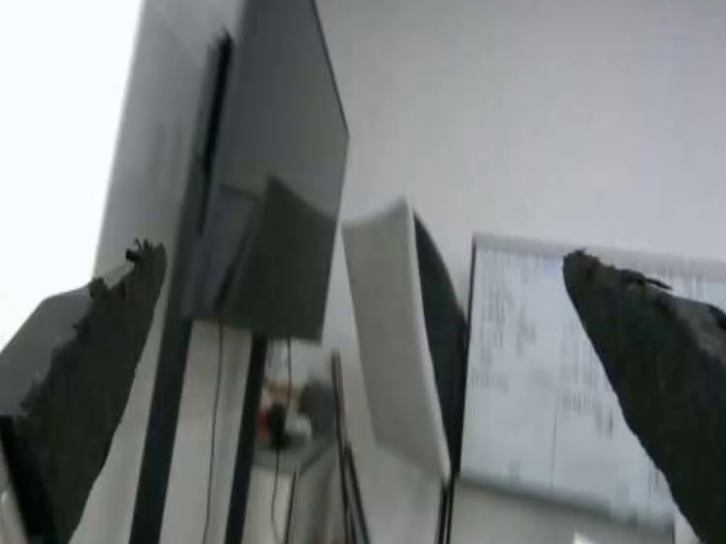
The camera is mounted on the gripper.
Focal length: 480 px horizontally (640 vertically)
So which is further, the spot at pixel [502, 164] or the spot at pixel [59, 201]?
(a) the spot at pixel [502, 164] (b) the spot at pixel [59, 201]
(a)
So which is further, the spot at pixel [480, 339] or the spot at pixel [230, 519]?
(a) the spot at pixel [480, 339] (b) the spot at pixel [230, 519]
(a)
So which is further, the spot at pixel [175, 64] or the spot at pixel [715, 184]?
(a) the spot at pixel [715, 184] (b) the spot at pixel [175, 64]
(a)
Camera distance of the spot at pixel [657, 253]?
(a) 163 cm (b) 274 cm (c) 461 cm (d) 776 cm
(b)
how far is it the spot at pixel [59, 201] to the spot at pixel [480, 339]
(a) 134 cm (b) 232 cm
(b)
